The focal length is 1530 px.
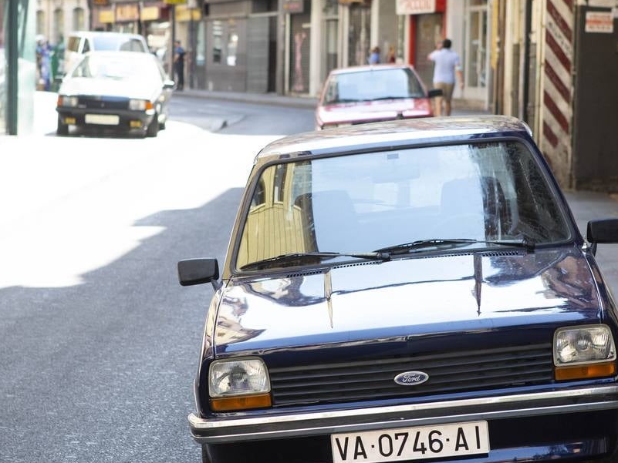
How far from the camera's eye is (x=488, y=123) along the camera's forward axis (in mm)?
6721

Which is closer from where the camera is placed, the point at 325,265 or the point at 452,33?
the point at 325,265

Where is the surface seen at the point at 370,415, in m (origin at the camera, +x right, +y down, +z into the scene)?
(0.21, 0.63, 5.23)

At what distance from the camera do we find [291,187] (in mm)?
6429

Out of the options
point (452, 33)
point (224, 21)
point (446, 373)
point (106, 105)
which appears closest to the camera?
point (446, 373)

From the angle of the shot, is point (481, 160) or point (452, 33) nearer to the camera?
point (481, 160)

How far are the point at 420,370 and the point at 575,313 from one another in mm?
573

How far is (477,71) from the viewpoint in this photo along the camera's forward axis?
46122 millimetres

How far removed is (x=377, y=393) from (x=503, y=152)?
158 centimetres

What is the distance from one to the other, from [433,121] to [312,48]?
2079 inches

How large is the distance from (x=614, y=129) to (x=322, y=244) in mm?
14219

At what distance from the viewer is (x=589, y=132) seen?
781 inches

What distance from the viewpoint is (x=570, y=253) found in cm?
604

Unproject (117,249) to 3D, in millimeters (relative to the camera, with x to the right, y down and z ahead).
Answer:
(-1827, 170, 14579)

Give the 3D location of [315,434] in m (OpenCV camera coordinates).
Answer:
(0.02, 0.70, 5.25)

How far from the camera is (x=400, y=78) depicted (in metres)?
21.7

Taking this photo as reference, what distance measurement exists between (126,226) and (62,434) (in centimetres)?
929

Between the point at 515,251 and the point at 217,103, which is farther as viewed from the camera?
the point at 217,103

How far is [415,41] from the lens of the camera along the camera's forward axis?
2001 inches

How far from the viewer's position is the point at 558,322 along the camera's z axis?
17.2ft

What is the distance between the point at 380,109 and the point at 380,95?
664 mm

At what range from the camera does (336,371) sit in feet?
17.4

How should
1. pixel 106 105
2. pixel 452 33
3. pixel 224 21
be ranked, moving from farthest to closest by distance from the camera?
pixel 224 21
pixel 452 33
pixel 106 105
